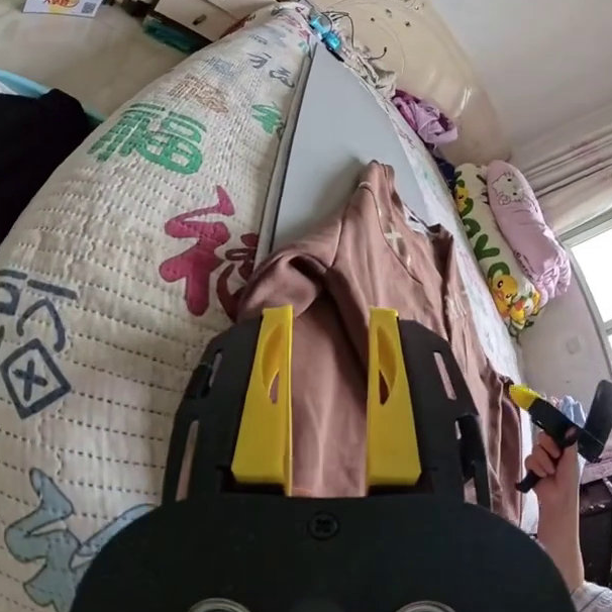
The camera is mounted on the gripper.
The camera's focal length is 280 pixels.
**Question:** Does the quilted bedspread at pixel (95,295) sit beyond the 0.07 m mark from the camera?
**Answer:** yep

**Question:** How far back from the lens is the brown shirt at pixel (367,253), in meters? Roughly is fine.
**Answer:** 0.28 m

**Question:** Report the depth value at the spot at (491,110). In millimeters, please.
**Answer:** 1659 mm

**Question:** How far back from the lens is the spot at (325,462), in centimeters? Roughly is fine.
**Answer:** 17 cm

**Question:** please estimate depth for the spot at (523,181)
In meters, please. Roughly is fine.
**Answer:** 1.32 m

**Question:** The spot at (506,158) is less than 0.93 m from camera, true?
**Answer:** nope

